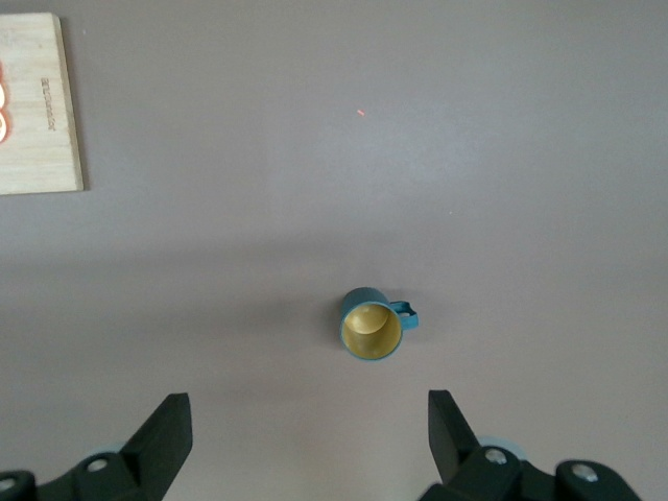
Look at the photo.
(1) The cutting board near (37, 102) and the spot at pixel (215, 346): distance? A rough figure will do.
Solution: Roughly 430 millimetres in a straight line.
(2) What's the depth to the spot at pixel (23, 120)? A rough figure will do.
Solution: Roughly 564 millimetres.
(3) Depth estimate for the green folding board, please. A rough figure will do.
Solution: The camera can't see the green folding board from here.
